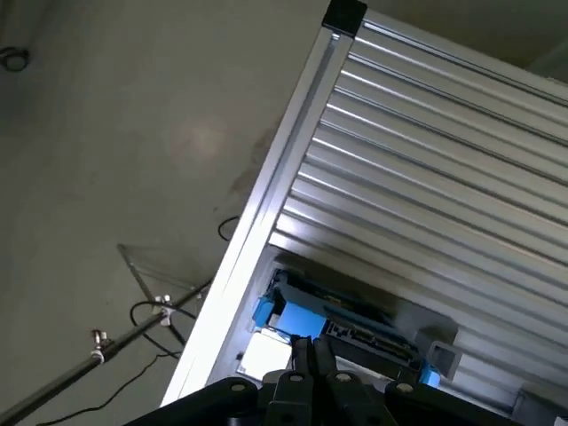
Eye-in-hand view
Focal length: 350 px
Looking at this photo, what's the depth of the point at (130, 67), in feet? Digits only.
Answer: 4.1
Give me the depth of the floor seen at (106, 133). Answer in feet. Digits only.
Answer: 4.1
Which of the blue-framed disk seen at (355, 330) or the point at (460, 122) is the shorter distance from the camera?
Answer: blue-framed disk seen at (355, 330)
Compute the norm of the vector from the blue-framed disk seen at (355, 330) to the floor seen at (106, 133). Answer in feet. Digits only.
Answer: 4.2
Depth of the point at (176, 100) from the viewer, in feet? Digits only.
Answer: 4.0
